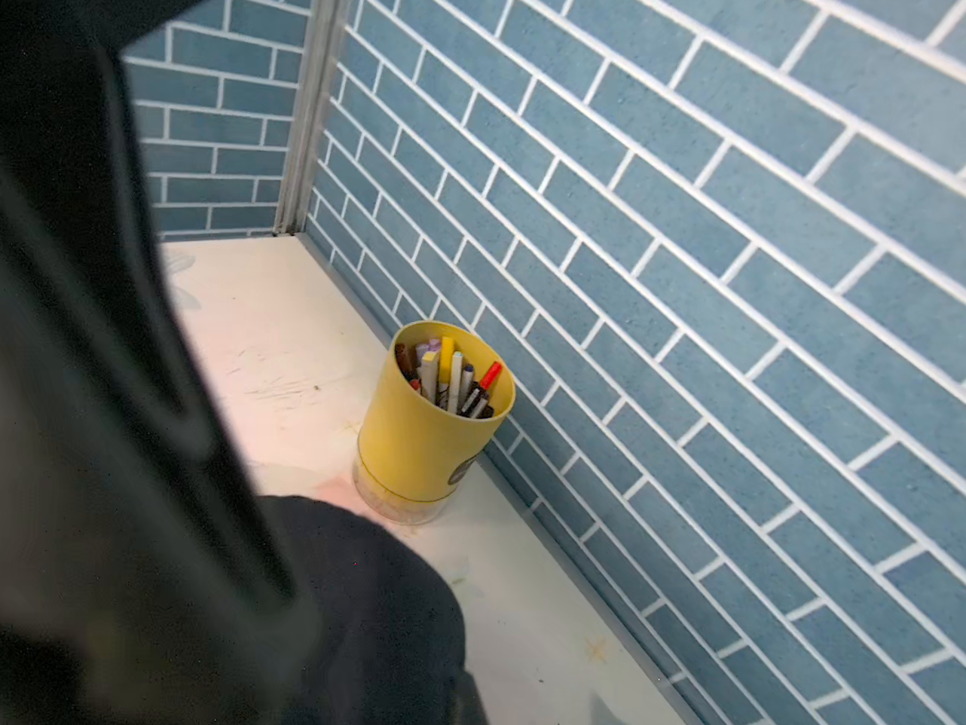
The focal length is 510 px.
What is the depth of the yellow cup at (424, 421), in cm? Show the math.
Real size ~ 10.3 cm
Endpoints: (376, 388), (475, 457)
Size in pixels = sqrt((475 - 376)**2 + (457 - 388)**2) = 121 px
Depth = focal length * real size / size in pixels = 510 * 10.3 / 121 = 43.4 cm
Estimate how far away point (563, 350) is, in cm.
53.1
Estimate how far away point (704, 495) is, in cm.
46.2
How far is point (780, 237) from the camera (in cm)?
37.7
